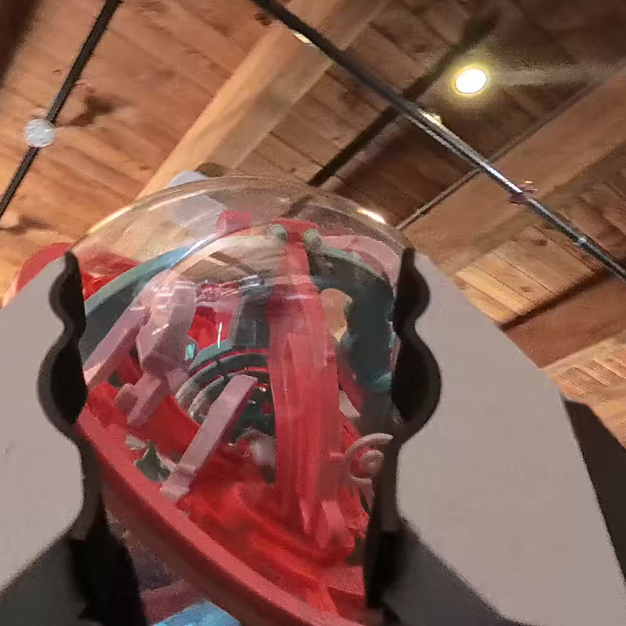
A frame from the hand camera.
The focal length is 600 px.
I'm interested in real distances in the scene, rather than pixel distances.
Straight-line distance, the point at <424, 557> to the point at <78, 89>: 112.9in.
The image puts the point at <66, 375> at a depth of 3.8in.
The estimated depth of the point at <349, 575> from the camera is 5.1in.
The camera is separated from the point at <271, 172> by 117.2in.
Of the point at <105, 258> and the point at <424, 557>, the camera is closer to the point at <424, 557>.
